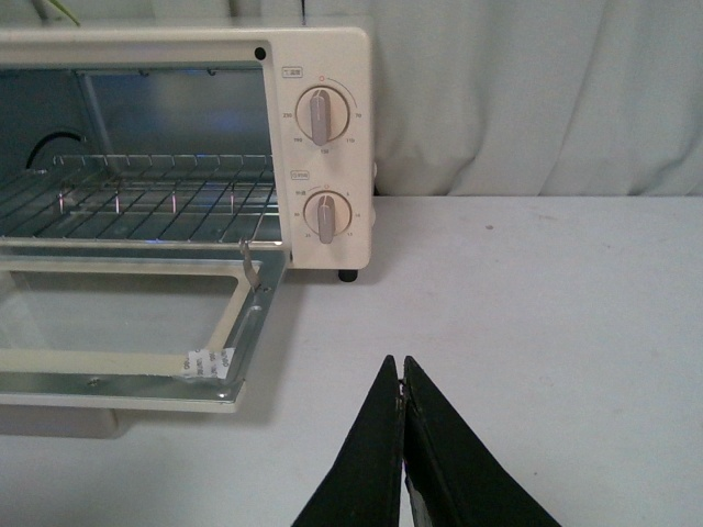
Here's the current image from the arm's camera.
1. Could you estimate how far the pale curtain at (527, 99) is from the camera? No need to be exact.
47 centimetres.
2. In this picture, how far from the camera is the oven at (324, 165)? No need to be exact.
31 centimetres.
3. Estimate how far the pale curtain at (527, 99) lies from the point at (110, 64) in the physical scene. No need to be exact.
40 centimetres.
4. the depth at the point at (371, 100)? No need to be exact.
29 centimetres.
5. i need the depth for the point at (170, 478)
No need to be exact.
24 centimetres.
